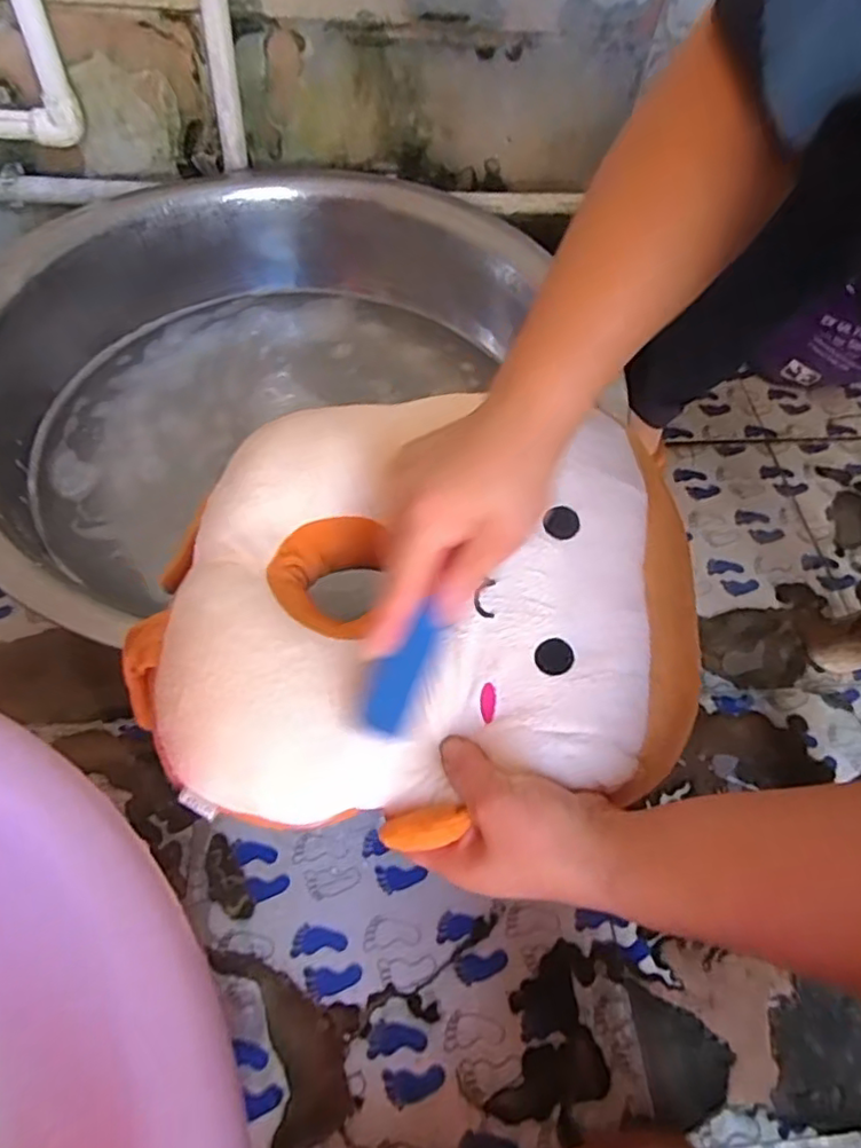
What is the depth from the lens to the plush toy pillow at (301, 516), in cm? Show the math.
Opposite edges: (124, 640), (699, 636)
Actual size across the line of sight ≈ 34.7 cm
Size in pixels = √((699 - 124)² + (640 - 636)²) = 575 px
Focal length ≈ 660 px
Distance from the camera = focal length · actual size / size in pixels = 660 · 34.7 / 575 = 39.8 cm
